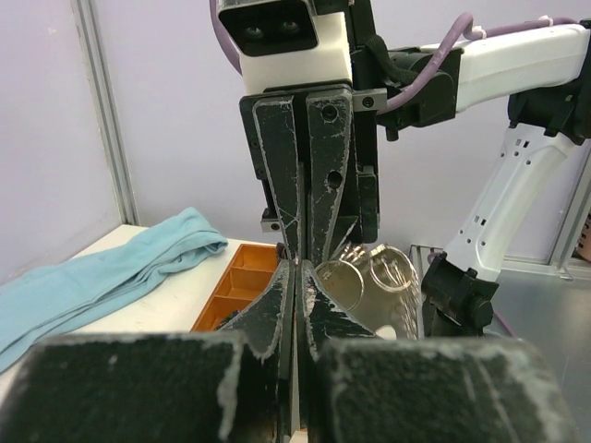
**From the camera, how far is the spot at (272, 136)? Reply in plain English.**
The estimated depth of the spot at (272, 136) from the camera is 0.185 meters.

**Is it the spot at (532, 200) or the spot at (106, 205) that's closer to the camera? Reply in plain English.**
Out of the spot at (532, 200) and the spot at (106, 205), closest to the camera is the spot at (532, 200).

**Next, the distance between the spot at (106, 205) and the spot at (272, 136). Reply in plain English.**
The straight-line distance between the spot at (106, 205) and the spot at (272, 136) is 0.845 meters.

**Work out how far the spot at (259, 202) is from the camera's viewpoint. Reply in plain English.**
Along the camera's viewing axis, the spot at (259, 202) is 0.862 meters out.

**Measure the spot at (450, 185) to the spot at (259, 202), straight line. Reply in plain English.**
In the real scene, the spot at (450, 185) and the spot at (259, 202) are separated by 0.426 meters, point to point.

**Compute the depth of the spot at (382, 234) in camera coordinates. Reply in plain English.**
From where the picture was taken, the spot at (382, 234) is about 0.833 meters away.

